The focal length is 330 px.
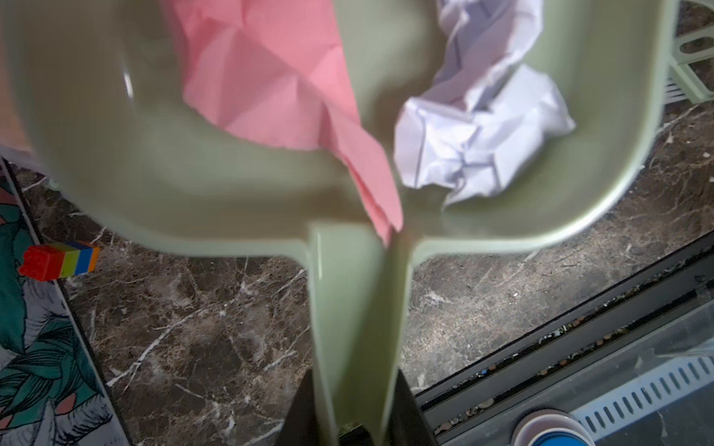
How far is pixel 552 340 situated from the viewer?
0.40 meters

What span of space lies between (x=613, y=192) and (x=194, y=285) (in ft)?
1.54

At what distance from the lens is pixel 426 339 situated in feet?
1.35

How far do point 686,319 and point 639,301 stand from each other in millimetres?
45

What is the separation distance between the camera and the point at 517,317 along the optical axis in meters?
0.40

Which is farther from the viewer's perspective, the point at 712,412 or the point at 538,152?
the point at 712,412

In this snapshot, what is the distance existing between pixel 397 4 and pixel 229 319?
43.7 cm

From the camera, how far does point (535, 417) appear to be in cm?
38.9

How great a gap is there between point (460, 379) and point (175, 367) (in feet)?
1.20

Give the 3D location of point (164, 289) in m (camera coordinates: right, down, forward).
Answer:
(-0.256, 0.081, 0.448)

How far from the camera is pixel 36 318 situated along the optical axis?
47.4cm

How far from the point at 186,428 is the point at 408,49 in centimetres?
52.8

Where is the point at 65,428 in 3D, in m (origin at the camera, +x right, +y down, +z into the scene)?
(-0.383, 0.251, 0.452)

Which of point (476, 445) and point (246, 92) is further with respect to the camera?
point (476, 445)

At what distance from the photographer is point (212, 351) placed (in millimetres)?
444

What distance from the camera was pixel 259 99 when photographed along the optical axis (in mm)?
69

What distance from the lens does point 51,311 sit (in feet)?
1.62

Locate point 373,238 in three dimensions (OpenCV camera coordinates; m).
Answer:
(0.003, 0.003, 0.069)

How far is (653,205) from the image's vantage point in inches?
14.89

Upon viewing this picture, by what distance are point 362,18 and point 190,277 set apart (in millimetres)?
445

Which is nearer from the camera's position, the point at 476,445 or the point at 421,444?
the point at 421,444
